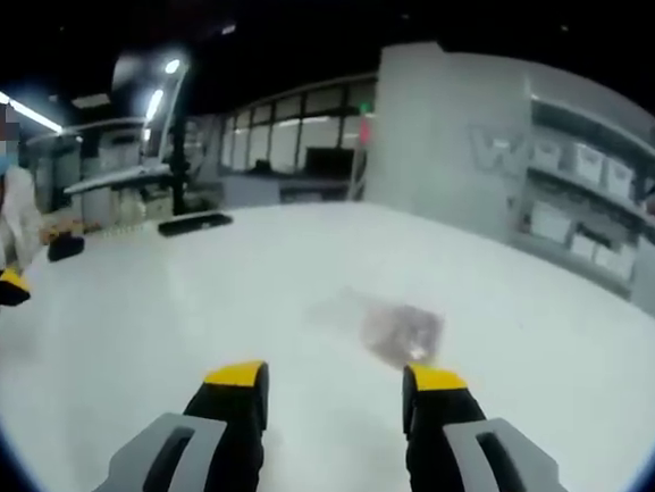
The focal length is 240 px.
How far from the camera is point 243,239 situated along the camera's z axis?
425mm

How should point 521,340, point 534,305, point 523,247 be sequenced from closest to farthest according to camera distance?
point 521,340 → point 534,305 → point 523,247

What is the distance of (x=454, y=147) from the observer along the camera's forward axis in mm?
2132

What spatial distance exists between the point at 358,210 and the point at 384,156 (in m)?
2.02

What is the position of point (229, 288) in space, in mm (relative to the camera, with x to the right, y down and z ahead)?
(-114, 48, 261)

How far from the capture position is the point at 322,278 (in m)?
0.31

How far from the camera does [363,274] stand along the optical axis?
1.122ft

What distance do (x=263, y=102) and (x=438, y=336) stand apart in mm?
5210

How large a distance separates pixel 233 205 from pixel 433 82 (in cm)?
265.8

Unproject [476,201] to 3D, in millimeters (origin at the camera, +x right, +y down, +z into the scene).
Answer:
(1519, -468, 2103)

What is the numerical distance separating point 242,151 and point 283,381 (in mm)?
5308

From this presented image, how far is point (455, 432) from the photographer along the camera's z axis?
0.05 metres

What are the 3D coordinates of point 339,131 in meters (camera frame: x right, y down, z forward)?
(0.196, -1.836, 3.541)

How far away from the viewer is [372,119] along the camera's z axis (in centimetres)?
252.6

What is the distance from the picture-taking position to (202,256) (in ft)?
1.10

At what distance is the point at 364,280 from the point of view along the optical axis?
324mm

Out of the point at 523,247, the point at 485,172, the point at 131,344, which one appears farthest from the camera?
the point at 485,172

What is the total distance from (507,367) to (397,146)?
8.809ft

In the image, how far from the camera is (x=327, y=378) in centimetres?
15.8

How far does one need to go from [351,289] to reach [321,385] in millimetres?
154

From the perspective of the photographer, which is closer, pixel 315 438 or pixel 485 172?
pixel 315 438

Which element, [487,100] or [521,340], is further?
[487,100]

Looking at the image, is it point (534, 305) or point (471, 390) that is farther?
point (534, 305)
